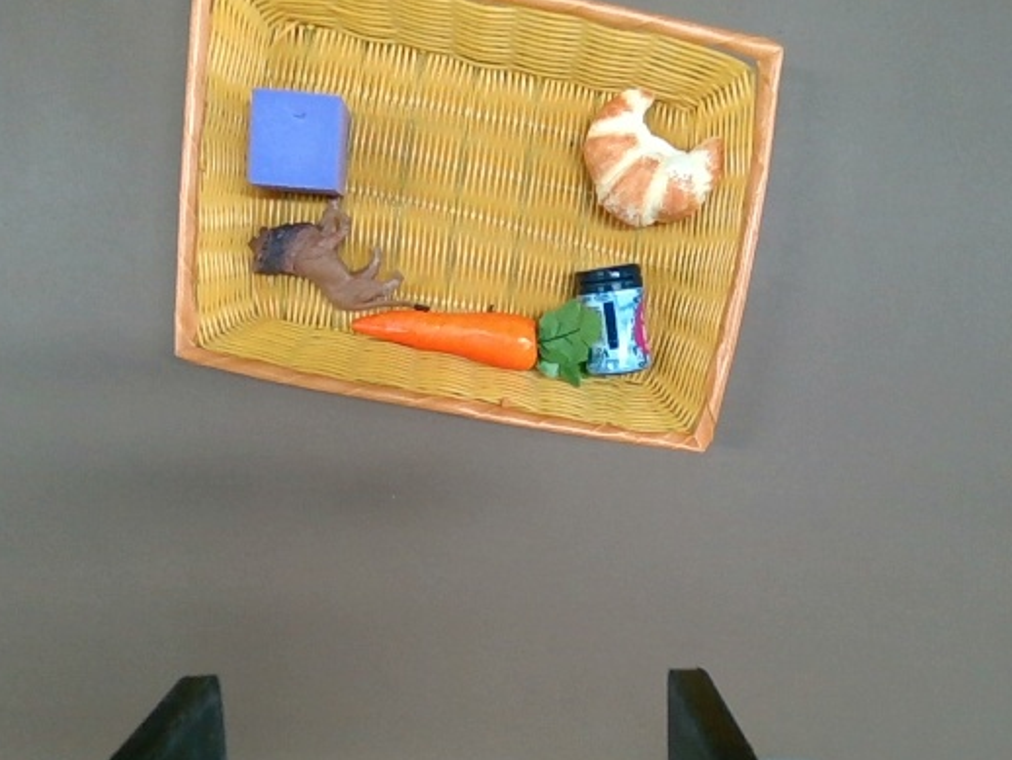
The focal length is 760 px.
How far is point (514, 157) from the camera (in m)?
0.57
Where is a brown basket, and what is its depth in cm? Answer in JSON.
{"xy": [475, 83], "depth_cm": 56.1}
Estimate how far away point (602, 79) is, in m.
0.55
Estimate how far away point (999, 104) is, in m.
0.57
